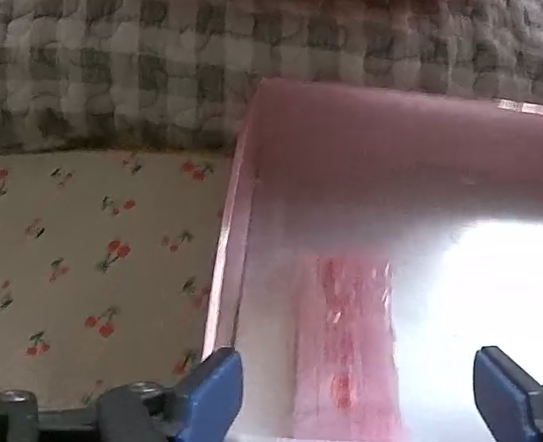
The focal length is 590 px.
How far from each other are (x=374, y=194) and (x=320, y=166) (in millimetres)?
32

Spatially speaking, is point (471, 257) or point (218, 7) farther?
point (218, 7)

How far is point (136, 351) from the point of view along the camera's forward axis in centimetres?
23.5

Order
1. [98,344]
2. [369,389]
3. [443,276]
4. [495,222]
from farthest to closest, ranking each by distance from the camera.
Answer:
[495,222] > [443,276] > [98,344] > [369,389]

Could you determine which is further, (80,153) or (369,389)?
(80,153)

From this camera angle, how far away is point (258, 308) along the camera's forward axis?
243 millimetres

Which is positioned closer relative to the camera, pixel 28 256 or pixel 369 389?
pixel 369 389

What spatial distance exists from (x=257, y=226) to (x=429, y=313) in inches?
3.47

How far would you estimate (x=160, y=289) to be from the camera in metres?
0.256

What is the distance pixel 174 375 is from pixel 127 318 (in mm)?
35

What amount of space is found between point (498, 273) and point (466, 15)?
0.155m

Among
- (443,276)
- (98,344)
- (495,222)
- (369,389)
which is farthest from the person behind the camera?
(495,222)

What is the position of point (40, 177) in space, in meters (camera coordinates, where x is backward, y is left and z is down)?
(-0.299, 0.125, -0.023)

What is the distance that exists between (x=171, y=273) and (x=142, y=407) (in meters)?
0.168

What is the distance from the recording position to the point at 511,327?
0.245m

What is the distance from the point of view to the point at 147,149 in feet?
1.047

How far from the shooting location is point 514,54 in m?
0.310

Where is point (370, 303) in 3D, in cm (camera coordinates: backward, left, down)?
(-21.9, -3.7, 3.1)

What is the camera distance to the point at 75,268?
0.262 m

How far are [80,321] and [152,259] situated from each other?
0.145 ft

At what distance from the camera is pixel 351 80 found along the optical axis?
0.305m

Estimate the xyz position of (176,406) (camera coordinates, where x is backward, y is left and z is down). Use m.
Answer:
(-0.103, 0.018, 0.033)

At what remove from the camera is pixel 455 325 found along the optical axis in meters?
0.245
